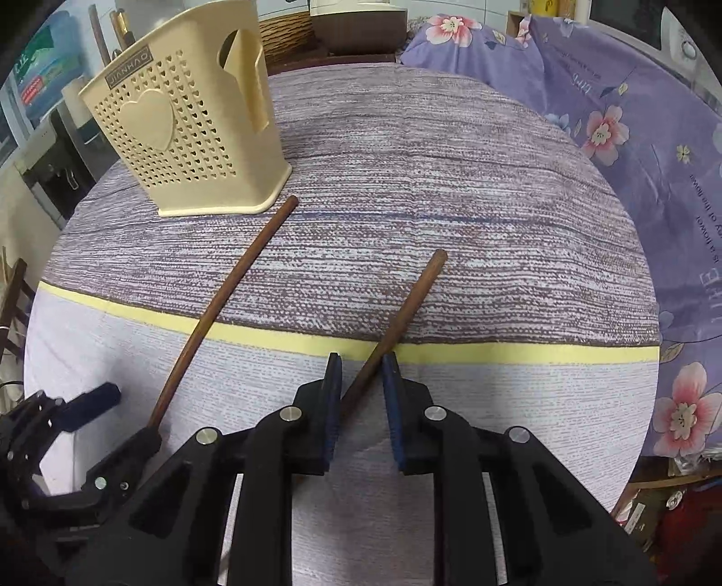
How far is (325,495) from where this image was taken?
9.8cm

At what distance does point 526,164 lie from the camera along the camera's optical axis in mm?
199

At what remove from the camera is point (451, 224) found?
0.168 metres

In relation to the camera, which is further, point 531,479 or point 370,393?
point 370,393

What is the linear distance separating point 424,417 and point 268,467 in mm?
45

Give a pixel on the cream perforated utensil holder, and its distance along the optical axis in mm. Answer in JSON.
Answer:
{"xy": [189, 135], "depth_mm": 131}

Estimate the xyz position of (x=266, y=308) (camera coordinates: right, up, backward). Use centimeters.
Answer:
(-5.4, -1.0, -15.0)

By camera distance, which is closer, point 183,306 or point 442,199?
point 183,306

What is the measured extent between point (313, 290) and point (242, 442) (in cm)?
9.9

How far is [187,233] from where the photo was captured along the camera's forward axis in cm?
19.0

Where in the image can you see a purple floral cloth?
(632, 135)

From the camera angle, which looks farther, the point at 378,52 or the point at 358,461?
the point at 378,52

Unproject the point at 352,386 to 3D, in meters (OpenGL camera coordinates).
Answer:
(-0.004, -0.045, -0.124)

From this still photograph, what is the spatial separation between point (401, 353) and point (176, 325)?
139 mm

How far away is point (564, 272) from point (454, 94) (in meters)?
0.291

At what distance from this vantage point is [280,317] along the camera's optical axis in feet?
0.480

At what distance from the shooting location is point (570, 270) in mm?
140

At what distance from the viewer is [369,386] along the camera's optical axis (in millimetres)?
124

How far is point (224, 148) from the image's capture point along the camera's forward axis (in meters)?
0.144
